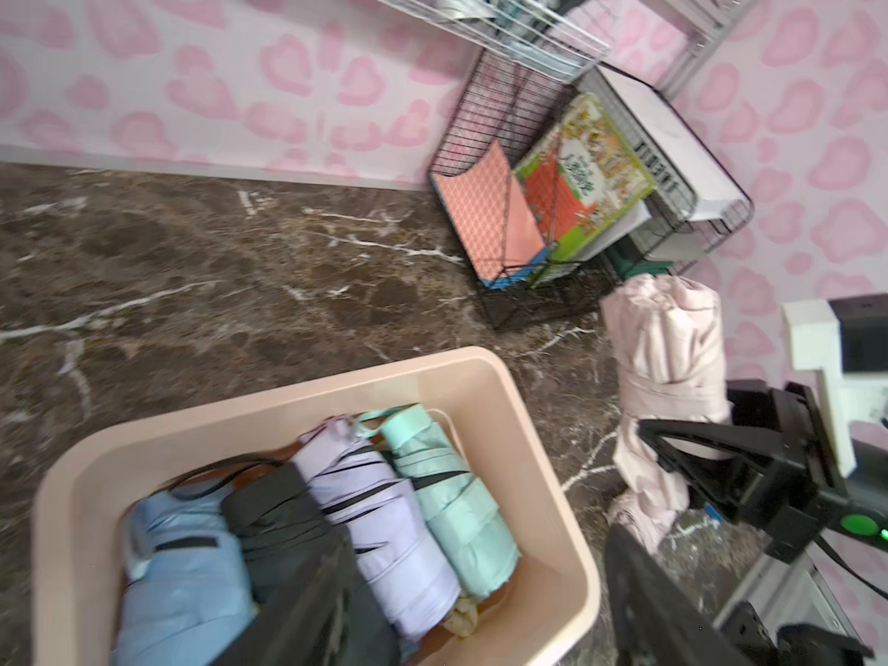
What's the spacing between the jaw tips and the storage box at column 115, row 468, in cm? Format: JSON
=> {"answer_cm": 23.0}
